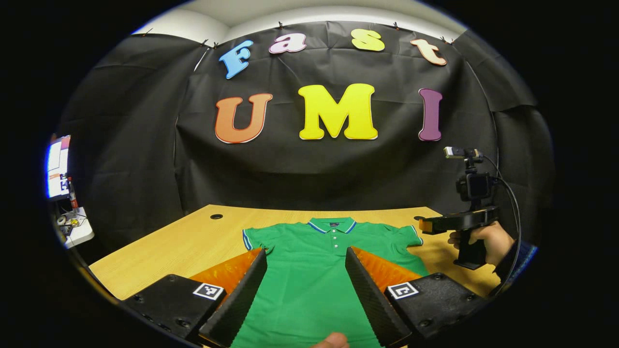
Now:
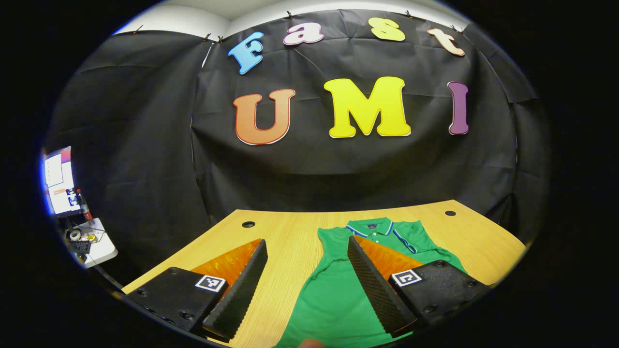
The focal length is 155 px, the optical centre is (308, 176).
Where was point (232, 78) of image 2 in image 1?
[219, 81]
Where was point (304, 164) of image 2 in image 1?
[273, 163]
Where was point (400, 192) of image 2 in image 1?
[366, 193]
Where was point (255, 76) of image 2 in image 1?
[239, 81]
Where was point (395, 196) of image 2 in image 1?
[360, 197]
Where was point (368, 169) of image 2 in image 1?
[333, 170]
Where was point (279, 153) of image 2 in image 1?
[251, 152]
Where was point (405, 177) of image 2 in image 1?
[372, 179]
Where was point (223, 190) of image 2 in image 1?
[198, 185]
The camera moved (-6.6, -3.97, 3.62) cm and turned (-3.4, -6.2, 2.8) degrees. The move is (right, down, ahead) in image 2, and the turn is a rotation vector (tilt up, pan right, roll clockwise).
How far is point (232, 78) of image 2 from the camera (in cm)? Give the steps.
In image 1: (219, 81)
Lens distortion: too large to triangulate
Depth by eye ≈ 61.7 cm
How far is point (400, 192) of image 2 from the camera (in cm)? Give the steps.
In image 1: (366, 193)
Lens distortion: too large to triangulate
Depth by eye ≈ 55.8 cm
